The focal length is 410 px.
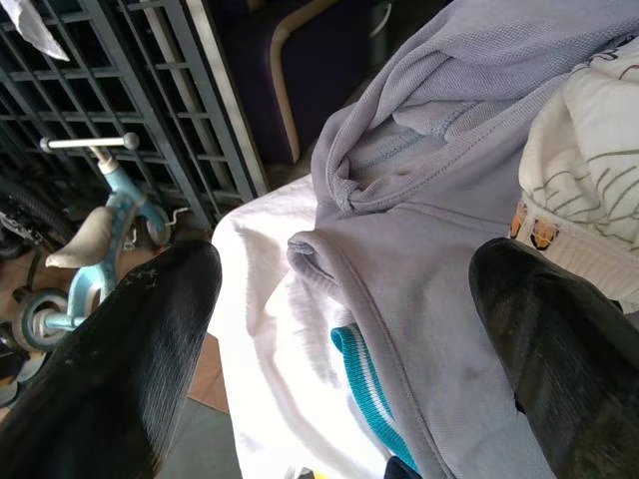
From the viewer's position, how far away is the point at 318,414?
214 mm

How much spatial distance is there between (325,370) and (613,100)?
0.17 m

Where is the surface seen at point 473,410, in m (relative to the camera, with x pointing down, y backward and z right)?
(0.055, -0.131, 0.048)

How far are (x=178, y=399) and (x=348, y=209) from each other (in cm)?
15.4

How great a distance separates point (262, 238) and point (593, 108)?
239 millimetres

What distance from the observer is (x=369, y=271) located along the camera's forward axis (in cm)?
17.6

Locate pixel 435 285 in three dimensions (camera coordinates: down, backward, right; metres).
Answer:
(0.018, -0.162, 0.045)

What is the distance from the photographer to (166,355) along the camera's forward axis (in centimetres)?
7.0

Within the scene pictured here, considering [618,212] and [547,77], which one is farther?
[547,77]

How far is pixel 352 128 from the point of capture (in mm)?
228

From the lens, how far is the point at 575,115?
0.476ft

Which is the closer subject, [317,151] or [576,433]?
[576,433]

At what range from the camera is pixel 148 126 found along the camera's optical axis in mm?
1066

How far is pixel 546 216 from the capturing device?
0.458 ft

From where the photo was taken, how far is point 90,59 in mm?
1011

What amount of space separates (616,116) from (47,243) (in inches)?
52.36

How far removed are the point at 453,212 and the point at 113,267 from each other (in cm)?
103.7

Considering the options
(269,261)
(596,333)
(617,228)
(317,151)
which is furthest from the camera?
(269,261)

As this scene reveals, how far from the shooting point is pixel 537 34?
17.7cm

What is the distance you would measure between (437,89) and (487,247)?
0.445 feet

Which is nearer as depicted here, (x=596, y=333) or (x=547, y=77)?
(x=596, y=333)

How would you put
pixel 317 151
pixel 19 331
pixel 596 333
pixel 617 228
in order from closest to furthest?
pixel 596 333, pixel 617 228, pixel 317 151, pixel 19 331

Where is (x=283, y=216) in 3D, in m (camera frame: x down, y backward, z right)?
(-0.019, -0.337, -0.033)
